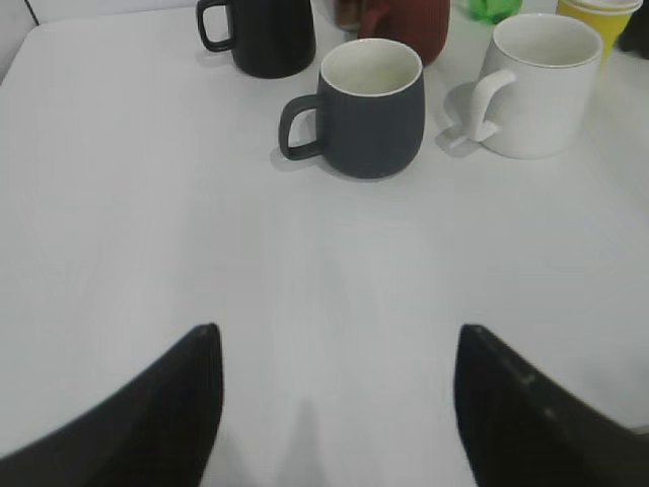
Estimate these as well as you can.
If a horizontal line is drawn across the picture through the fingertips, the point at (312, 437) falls below it.
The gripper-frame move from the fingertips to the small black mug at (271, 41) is 57 mm to the left, 69 mm up and 421 mm forward.
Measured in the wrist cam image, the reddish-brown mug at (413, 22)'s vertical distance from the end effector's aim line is 85 mm up.
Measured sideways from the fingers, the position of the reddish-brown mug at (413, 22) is 78 mm to the right.
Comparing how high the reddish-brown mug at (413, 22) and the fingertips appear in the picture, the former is higher.
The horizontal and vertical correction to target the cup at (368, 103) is 27 mm to the right and 30 mm up.
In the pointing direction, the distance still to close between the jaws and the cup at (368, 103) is 261 mm.
